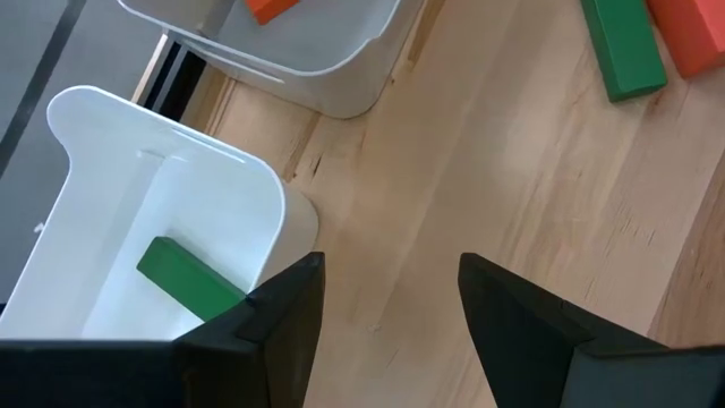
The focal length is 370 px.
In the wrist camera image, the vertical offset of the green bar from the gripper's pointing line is 0.06m down.
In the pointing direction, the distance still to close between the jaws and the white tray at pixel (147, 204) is 0.14m.
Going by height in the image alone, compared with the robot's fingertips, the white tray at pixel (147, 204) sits higher.
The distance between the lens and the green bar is 0.23m.
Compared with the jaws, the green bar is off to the left.
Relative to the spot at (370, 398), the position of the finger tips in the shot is higher.
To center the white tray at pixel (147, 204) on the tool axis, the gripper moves 0.16m to the left and 0.03m down.
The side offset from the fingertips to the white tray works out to 0.16m to the left.
